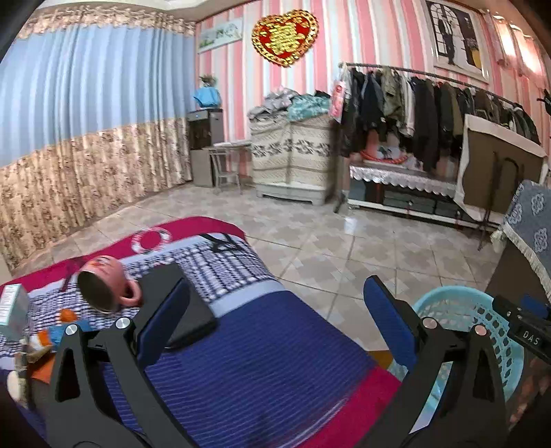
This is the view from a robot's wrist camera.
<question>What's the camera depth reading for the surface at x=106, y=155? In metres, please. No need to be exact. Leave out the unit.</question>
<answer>1.7</answer>
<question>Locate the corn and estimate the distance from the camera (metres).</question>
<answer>Not in view</answer>
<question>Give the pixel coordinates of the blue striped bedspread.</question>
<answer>x=262, y=348</answer>
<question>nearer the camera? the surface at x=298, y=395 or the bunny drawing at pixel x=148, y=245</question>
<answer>No bunny drawing visible</answer>
